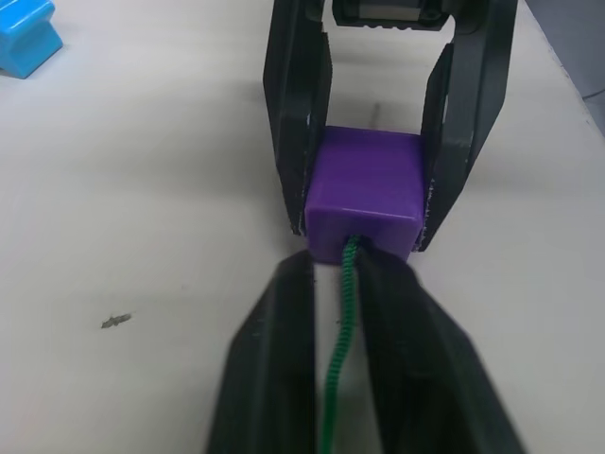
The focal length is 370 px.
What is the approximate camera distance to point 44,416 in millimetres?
83

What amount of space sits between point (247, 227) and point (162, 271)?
1.09 inches

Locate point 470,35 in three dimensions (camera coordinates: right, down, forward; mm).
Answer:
(40, -46, 88)

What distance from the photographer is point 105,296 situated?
0.328ft

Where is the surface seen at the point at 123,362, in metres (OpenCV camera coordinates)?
(-0.044, 0.034, 0.090)

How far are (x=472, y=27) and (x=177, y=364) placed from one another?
10.9cm

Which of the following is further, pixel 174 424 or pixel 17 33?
pixel 17 33

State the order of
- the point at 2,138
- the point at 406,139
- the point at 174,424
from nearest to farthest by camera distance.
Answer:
the point at 174,424 < the point at 406,139 < the point at 2,138

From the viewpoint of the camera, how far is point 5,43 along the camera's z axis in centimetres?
14.0

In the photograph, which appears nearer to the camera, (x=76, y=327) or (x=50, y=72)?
(x=76, y=327)

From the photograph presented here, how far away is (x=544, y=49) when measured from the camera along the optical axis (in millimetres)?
181

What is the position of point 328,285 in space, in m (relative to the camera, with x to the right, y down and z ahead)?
(0.007, 0.016, 0.101)

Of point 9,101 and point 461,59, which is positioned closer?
point 461,59

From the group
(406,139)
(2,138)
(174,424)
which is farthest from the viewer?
(2,138)

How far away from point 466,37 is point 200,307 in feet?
0.313

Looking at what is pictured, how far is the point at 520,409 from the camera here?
3.43 inches

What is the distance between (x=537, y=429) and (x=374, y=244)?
5.7 cm

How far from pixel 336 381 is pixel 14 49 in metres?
0.172

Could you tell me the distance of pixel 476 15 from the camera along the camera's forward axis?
3.52 inches

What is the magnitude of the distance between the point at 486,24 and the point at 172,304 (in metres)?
0.105

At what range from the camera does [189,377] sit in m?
0.089

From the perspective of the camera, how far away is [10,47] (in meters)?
0.143

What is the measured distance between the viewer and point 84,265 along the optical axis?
0.105m
